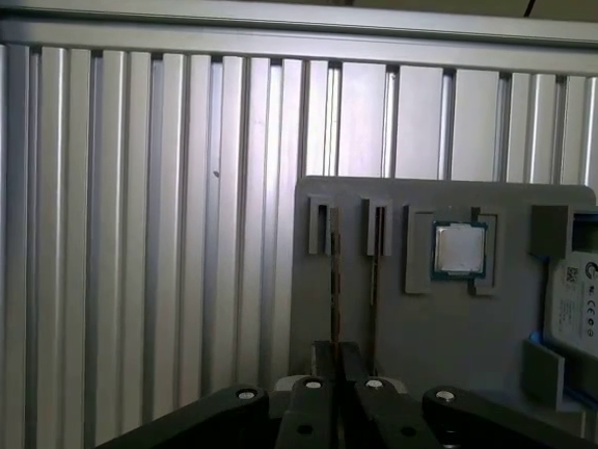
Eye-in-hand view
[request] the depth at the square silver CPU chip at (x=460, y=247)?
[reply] The square silver CPU chip at (x=460, y=247) sits about 26.4 centimeters away.
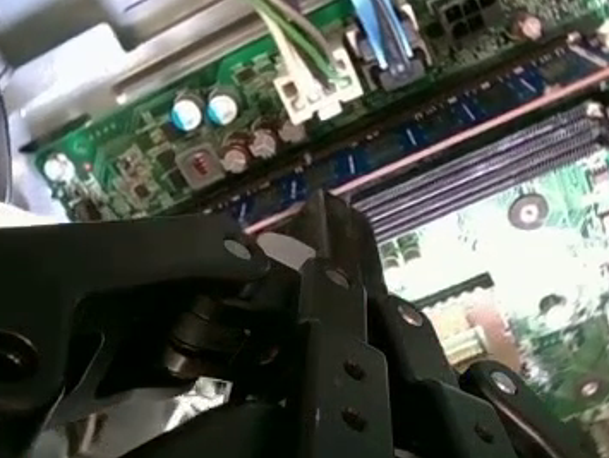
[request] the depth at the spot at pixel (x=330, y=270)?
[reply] The spot at pixel (x=330, y=270) sits about 12.1 centimeters away.
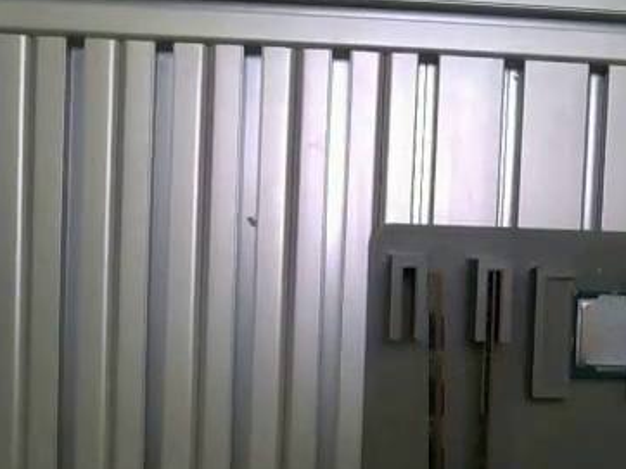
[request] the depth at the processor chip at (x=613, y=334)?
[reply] The processor chip at (x=613, y=334) sits about 28.5 centimeters away.
